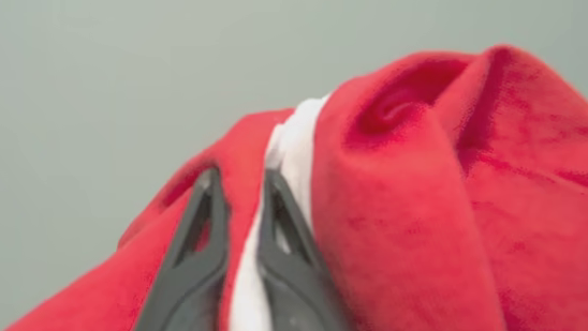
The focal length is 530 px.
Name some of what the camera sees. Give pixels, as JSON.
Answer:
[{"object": "garment", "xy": [479, 252]}]

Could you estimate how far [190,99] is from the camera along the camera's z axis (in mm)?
495

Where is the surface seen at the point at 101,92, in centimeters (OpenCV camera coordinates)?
(-18.1, -6.7, 48.0)

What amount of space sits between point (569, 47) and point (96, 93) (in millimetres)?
456

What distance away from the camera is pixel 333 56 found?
19.59 inches

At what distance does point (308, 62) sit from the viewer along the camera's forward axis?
1.631 ft

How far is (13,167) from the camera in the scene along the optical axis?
492mm

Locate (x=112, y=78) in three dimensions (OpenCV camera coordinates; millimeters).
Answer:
(-170, -80, 477)

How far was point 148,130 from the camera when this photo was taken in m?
0.499

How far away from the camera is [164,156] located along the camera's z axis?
0.510m

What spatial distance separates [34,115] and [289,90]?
0.241m

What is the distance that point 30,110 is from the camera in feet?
1.559

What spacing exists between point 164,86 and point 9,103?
145 mm

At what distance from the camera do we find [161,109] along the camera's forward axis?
49.4 cm

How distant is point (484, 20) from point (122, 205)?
39.2 cm
